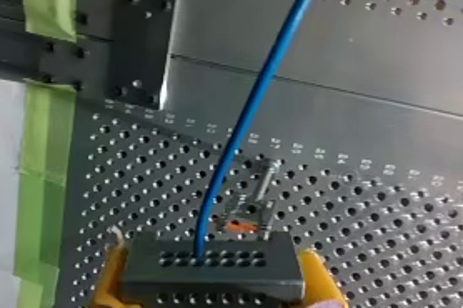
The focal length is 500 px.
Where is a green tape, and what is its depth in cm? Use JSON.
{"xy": [47, 27], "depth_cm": 46.2}
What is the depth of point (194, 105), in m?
0.455
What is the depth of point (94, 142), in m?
0.486
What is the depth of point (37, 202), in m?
0.518
